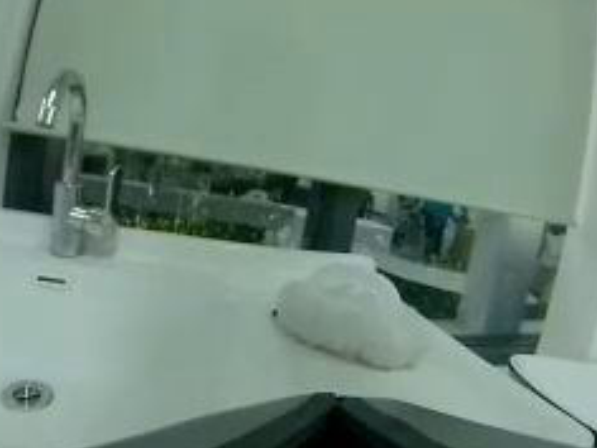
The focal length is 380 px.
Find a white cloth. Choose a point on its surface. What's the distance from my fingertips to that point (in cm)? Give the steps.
Where the fingertips would meet: at (360, 380), depth ~ 11.0 cm
White cloth: at (342, 310), depth ~ 40.3 cm
Ahead = object depth - fingertip depth = 40.3 - 11.0 = 29.3 cm
Right of the fingertips ~ 0.2 cm
Down from the fingertips ~ 6.0 cm
Total distance = sqrt(ahead**2 + right**2 + down**2) = sqrt(29.3**2 + 0.2**2 + 6.0**2) = 29.9 cm
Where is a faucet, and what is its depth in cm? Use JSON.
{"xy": [67, 175], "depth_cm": 47.4}
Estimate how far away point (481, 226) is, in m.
1.592
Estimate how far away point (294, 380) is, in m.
0.344
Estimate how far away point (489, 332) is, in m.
1.508
